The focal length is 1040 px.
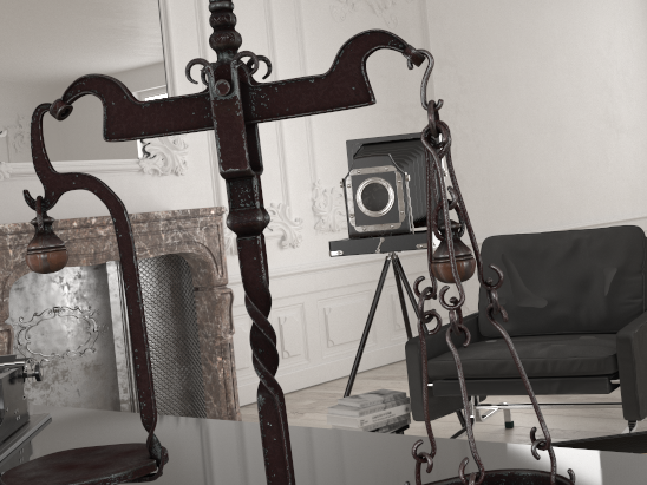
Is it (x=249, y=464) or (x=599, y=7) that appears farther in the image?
(x=599, y=7)

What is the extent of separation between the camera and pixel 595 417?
518cm

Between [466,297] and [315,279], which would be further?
[466,297]

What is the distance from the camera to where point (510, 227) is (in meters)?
8.91

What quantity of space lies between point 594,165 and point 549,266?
18.1ft

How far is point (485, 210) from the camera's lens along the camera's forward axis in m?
8.65

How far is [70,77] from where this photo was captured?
5.79 meters

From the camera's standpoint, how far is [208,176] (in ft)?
21.2

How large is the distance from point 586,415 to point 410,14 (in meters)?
3.91

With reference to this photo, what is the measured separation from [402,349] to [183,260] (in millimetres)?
2306

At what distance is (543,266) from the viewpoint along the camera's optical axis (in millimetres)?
4885

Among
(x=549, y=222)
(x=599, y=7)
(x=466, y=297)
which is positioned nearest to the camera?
(x=466, y=297)

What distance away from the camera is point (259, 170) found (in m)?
0.92

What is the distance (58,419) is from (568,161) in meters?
8.56

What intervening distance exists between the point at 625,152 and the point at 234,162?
33.6 ft

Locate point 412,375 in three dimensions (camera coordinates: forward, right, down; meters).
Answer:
(4.38, 0.38, 0.56)

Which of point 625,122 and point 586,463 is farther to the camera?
point 625,122

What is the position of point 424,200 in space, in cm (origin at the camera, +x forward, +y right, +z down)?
(524, 51, -21)

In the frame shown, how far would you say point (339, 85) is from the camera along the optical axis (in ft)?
2.89

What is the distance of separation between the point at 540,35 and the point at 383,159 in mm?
4992

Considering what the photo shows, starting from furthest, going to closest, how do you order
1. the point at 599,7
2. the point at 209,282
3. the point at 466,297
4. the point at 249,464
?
the point at 599,7 → the point at 466,297 → the point at 209,282 → the point at 249,464

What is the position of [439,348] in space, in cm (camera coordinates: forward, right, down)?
(455, 51, 46)

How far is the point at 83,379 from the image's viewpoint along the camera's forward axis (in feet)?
19.3
